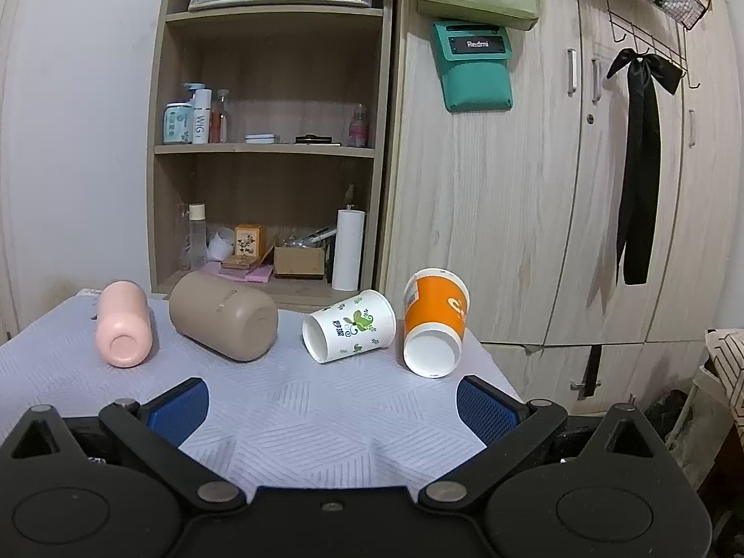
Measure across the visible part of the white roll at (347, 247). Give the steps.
True span ≈ 19.2 cm
Edges: (344, 290), (352, 205)
Apparent span = √((352 - 344)² + (290 - 205)²) = 85 px
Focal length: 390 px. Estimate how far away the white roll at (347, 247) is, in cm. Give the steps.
Depth = focal length · true span / apparent span = 390 · 19.2 / 85 = 88.1 cm
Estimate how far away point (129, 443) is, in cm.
6.7
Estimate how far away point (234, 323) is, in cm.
36.3
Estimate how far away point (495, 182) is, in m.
0.666
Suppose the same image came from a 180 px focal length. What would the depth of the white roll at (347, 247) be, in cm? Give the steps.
Depth = focal length · true span / apparent span = 180 · 19.2 / 85 = 40.7 cm
